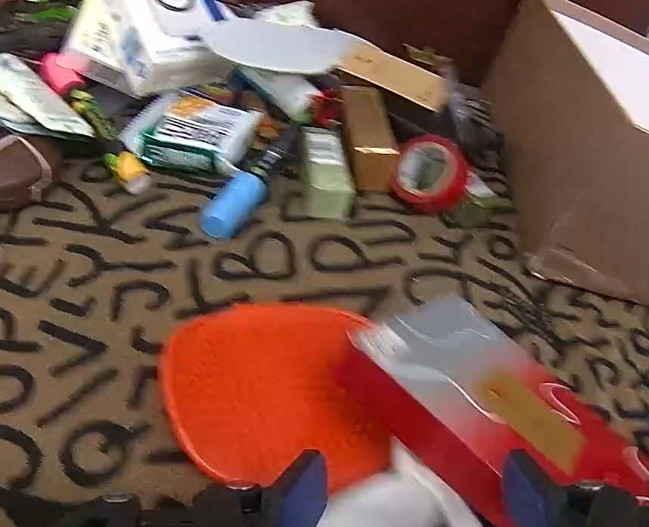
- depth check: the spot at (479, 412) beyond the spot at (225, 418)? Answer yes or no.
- No.
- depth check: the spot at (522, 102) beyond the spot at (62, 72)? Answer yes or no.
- Yes.
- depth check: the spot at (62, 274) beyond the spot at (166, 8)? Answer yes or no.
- No.
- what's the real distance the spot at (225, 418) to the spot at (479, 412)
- 91mm.
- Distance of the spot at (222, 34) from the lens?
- 341mm.
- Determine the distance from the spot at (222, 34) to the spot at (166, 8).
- 43mm.
